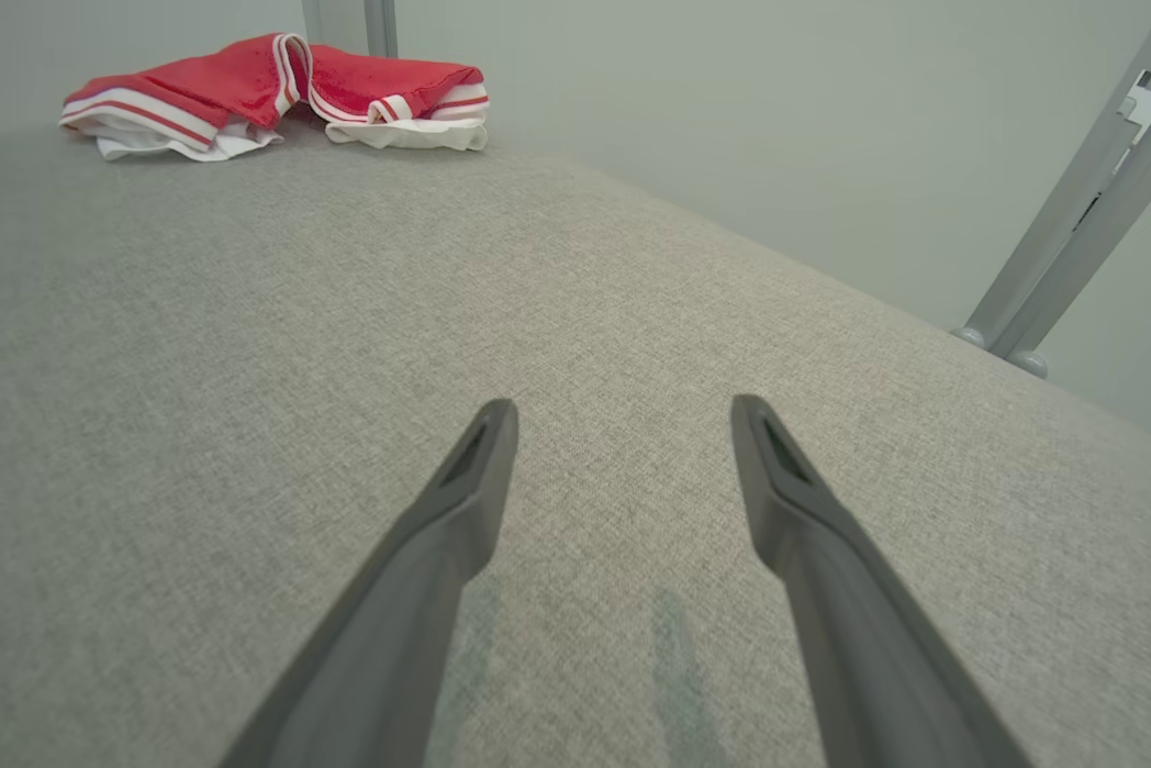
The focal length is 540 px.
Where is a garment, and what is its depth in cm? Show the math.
Location: (197, 107)
Edge pixels: (65, 104), (483, 87)
Span in the image = √((483 - 65)² + (104 - 87)²) = 418 px
True span ≈ 22.8 cm
Depth = focal length × true span / span in the image = 540 × 22.8 / 418 = 29.5 cm
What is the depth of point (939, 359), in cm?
24.5
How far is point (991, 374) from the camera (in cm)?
24.6
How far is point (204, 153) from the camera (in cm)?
28.5
